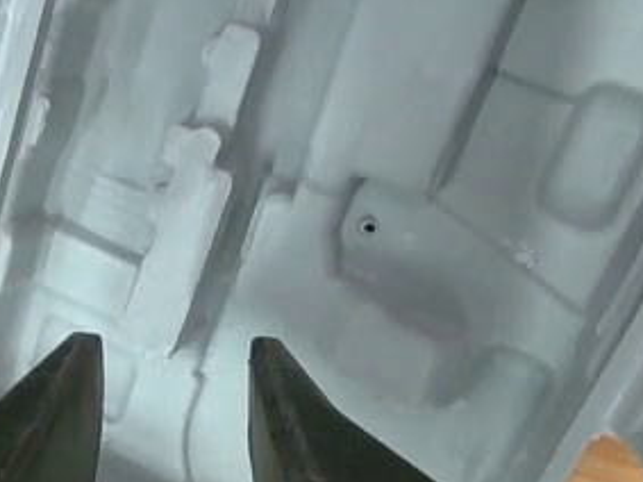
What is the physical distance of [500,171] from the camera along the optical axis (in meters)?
0.154

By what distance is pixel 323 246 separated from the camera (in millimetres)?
163

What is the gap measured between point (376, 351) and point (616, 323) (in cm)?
4.2

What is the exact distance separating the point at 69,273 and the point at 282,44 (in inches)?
2.45

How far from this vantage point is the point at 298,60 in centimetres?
15.6

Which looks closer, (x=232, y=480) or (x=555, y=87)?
(x=555, y=87)

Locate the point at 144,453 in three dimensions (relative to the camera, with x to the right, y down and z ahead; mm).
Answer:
(-37, 44, 179)

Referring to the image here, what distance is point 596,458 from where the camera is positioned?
7.06 inches

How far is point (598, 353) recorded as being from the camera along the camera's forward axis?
0.161 metres

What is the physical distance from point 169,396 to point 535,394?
7.0 centimetres

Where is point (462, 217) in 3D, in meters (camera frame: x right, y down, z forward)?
(0.024, -0.004, 0.158)

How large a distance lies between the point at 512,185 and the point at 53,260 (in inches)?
3.48

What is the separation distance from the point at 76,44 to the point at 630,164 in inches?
3.91

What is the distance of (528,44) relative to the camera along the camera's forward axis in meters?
0.147

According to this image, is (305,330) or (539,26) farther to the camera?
(305,330)

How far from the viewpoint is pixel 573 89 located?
14.7cm

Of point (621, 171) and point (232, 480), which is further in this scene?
point (232, 480)

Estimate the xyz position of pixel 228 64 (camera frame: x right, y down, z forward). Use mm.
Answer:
(-17, -31, 155)

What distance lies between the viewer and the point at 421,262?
16.0 centimetres

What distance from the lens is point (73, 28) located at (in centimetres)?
16.0

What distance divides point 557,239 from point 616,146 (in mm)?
18
